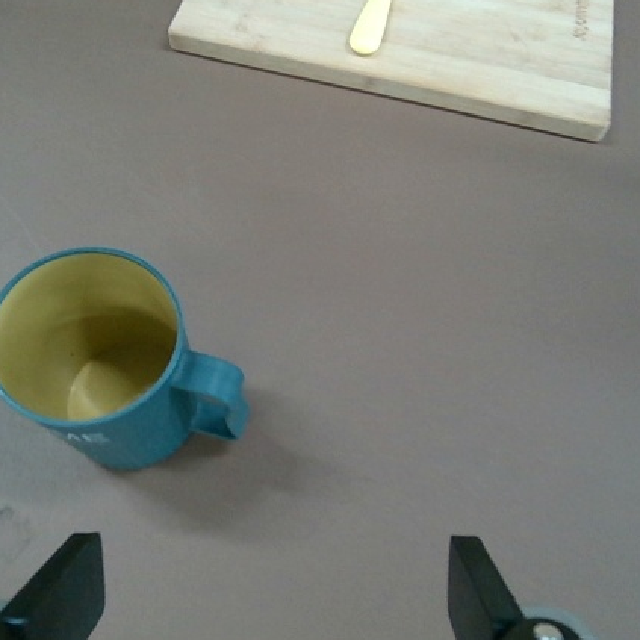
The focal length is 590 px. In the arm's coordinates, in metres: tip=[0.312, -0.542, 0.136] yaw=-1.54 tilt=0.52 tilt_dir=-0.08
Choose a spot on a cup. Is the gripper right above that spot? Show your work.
Cup: at (88, 356)
Spot straight below the gripper: (277, 591)
Error right in the image ≈ -0.107 m
Error up in the image ≈ 0.123 m
Image right, in the arm's axes = (cos(yaw), sin(yaw)) = (cos(-1.54), sin(-1.54)) = (0.031, -1.000)
Image up, in the arm's axes = (-sin(yaw), cos(yaw)) = (1.000, 0.031)
Move = error right × image right + error up × image up = -0.107 × (0.031, -1.000) + 0.123 × (1.000, 0.031) = (0.120, 0.111) m
Goal = tip + move = (0.312, -0.542) + (0.120, 0.111) = (0.432, -0.431) m
Length of the move = √(0.120² + 0.111²) = 0.163 m
Lined up (within 0.02 m)? 0.163 ≥ 0.02, so no
